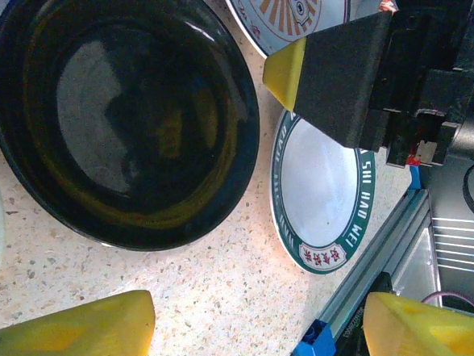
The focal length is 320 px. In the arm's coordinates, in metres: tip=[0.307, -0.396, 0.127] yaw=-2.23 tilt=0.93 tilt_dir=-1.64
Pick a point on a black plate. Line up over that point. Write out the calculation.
Black plate: at (127, 113)
Going straight down, the gripper lands at: (106, 255)
Error right in the picture ≈ 0.010 m
Error up in the picture ≈ 0.077 m
Picture right, in the arm's axes = (cos(yaw), sin(yaw)) = (cos(-2.23), sin(-2.23)) = (-0.612, -0.790)
Picture up, in the arm's axes = (-sin(yaw), cos(yaw)) = (0.790, -0.612)
Move = error right × picture right + error up × picture up = 0.010 × (-0.612, -0.790) + 0.077 × (0.790, -0.612) = (0.055, -0.055) m
New position = tip + move = (0.307, -0.396) + (0.055, -0.055) = (0.362, -0.451) m
Length of the move = √(0.055² + (-0.055)²) = 0.078 m
Lined up already (within 0.02 m)? 0.078 ≥ 0.02, so no
